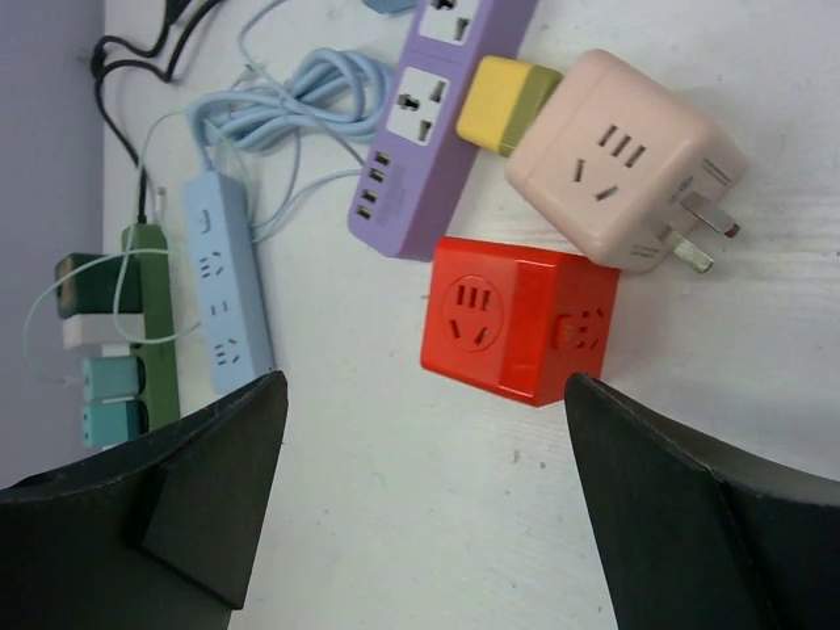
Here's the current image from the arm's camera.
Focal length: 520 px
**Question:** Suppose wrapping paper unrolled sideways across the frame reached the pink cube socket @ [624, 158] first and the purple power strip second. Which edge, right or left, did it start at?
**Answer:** Right

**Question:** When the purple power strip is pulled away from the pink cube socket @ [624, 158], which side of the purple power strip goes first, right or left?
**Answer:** Left

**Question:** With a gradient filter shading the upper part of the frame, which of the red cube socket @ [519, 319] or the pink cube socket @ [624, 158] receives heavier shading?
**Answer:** The pink cube socket

